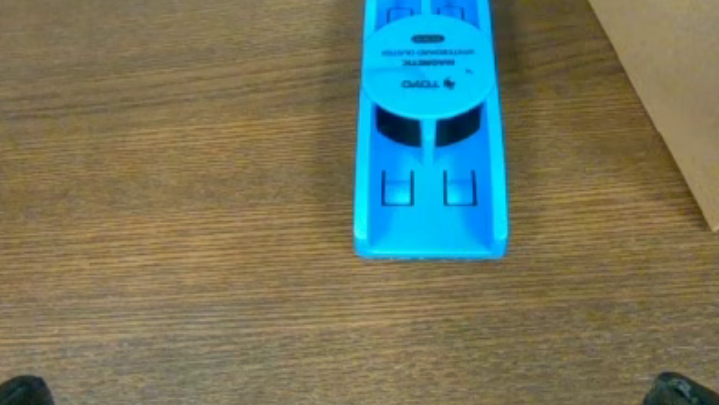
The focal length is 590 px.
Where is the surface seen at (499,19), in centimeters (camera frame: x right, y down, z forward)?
(6.4, -8.5, 27.3)

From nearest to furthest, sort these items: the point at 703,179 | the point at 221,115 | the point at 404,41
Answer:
the point at 703,179, the point at 404,41, the point at 221,115

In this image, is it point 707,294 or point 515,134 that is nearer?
point 707,294

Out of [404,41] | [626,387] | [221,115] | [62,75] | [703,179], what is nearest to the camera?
[626,387]

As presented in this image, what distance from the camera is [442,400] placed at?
0.188m

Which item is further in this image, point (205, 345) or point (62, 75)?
point (62, 75)

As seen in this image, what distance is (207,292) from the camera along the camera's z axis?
214 mm

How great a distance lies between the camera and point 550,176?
0.227m

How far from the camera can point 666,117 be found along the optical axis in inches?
8.71

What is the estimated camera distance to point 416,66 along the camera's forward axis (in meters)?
0.226

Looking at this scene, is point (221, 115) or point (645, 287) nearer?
point (645, 287)

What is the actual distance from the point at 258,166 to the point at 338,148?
0.110 ft

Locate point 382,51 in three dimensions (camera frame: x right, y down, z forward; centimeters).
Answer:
(0.9, -5.9, 23.2)

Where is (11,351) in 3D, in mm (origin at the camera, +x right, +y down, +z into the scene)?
(-123, 53, 208)

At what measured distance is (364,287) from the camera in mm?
210

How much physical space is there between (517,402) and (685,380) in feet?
0.342

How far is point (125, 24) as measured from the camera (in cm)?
29.3

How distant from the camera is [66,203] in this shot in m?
0.239

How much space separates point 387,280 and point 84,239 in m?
0.119

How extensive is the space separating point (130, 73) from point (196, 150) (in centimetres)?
6.0

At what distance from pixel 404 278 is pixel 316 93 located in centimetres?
9.5

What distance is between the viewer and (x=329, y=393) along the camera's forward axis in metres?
0.192

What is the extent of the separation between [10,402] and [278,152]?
0.168 metres
